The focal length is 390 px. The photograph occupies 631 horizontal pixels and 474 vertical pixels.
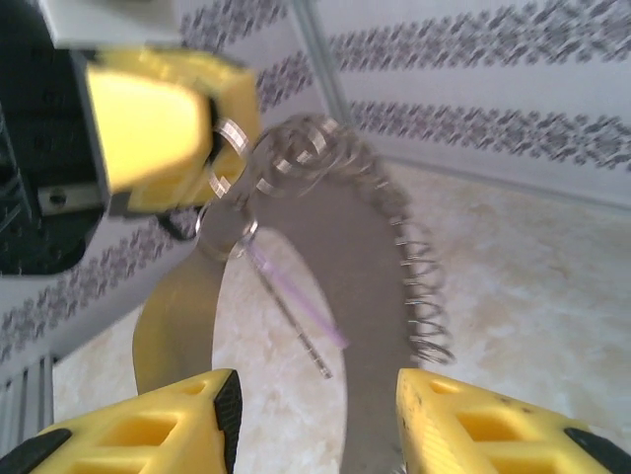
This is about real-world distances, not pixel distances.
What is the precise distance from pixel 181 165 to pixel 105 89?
27 millimetres

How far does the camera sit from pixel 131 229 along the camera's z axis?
699 millimetres

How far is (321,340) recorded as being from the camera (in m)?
0.484

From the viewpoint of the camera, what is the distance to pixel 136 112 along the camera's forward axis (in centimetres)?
10.3

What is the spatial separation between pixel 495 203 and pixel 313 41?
474 mm

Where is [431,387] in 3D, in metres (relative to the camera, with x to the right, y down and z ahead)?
(0.024, 0.030, 0.079)

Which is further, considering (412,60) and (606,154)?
(412,60)

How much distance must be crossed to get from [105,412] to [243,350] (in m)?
0.468

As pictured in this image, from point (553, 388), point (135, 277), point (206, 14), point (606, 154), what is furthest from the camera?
point (135, 277)

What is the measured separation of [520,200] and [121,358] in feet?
2.105

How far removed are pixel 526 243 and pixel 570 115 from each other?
16.9cm

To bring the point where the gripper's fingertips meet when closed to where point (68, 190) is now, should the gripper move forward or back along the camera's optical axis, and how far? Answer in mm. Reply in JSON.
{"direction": "forward", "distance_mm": 66}

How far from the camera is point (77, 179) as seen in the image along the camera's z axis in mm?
160

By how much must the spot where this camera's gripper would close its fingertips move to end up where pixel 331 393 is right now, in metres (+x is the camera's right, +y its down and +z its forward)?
(0.017, 0.130, 0.328)

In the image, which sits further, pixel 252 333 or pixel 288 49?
pixel 288 49

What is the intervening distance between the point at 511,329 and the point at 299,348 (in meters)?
0.245

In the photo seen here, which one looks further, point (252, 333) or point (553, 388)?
point (252, 333)

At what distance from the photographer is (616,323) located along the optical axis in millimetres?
367

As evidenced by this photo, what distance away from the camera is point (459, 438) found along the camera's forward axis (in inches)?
2.40

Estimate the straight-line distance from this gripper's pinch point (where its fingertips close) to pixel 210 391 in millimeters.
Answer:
27

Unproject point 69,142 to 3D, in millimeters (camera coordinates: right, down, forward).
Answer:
(-97, -39, 151)

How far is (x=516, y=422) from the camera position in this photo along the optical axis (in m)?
0.067

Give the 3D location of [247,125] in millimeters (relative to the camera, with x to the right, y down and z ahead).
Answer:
(-21, -35, 118)

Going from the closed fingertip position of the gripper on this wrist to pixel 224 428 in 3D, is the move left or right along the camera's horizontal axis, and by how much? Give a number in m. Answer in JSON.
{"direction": "left", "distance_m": 0.020}

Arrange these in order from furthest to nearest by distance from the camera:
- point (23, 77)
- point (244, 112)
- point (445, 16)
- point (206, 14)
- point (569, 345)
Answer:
point (206, 14) > point (445, 16) > point (569, 345) > point (23, 77) > point (244, 112)

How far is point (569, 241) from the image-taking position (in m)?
0.461

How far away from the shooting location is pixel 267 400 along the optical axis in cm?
44.4
